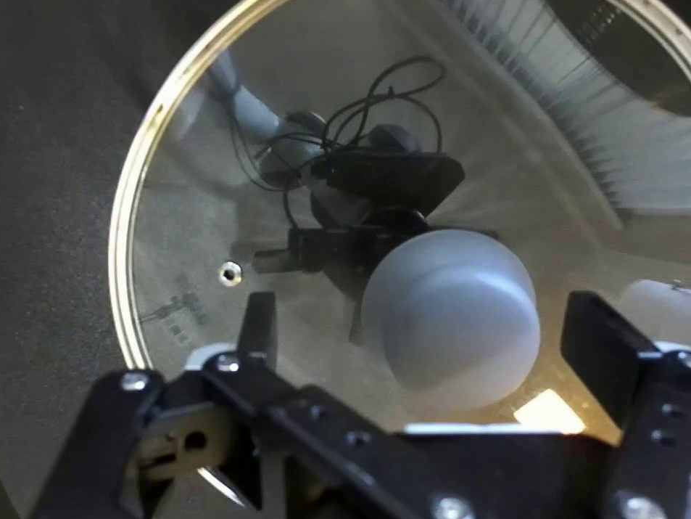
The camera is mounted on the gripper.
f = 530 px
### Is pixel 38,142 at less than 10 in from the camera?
Yes.

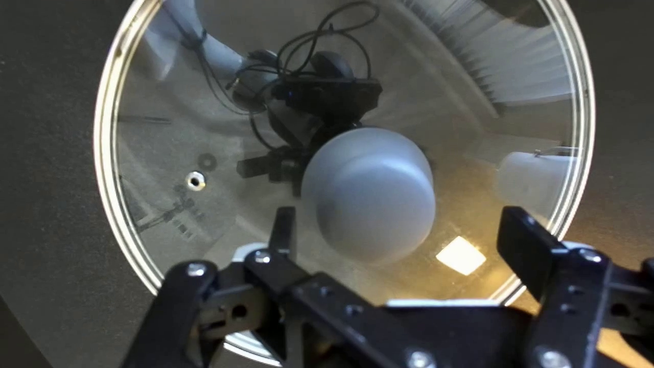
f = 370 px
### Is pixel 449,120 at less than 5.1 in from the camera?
No.

